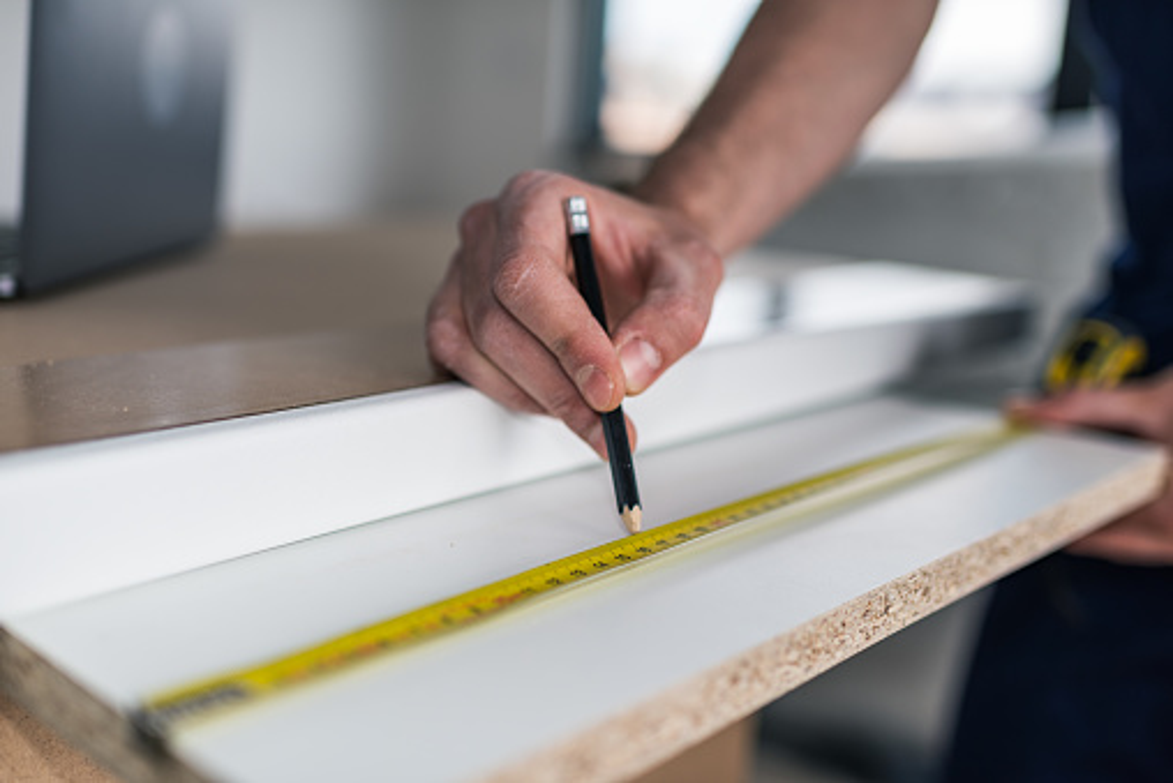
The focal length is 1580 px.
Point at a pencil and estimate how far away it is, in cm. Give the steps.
Position in the image: (613, 416)
Opposite edges: (573, 197), (633, 532)
Apparent size = √((633 − 573)² + (532 − 197)²) = 340 px
Actual size ≈ 14.4 cm
Depth = focal length × actual size / apparent size = 1580 × 14.4 / 340 = 66.9 cm
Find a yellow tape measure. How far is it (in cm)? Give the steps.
Position in the image: (555, 578)
Opposite edges: (132, 717), (1012, 426)
Apparent size = √((1012 − 132)² + (717 − 426)²) = 927 px
Actual size ≈ 34.8 cm
Depth = focal length × actual size / apparent size = 1580 × 34.8 / 927 = 59.3 cm
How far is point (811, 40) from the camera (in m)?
0.908
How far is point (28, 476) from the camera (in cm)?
55.9
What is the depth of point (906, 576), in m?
0.623
